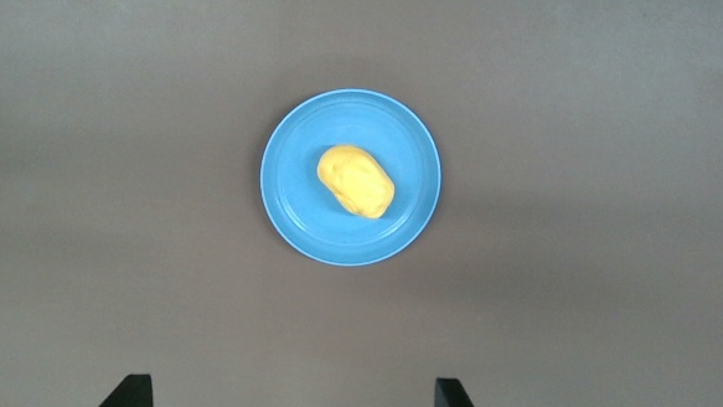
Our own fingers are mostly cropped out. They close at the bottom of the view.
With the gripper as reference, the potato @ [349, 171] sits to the right.
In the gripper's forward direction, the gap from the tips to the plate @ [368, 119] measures 37.9 cm.
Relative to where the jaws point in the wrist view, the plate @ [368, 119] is 12.0 cm up.
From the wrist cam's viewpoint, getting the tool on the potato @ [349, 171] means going up.
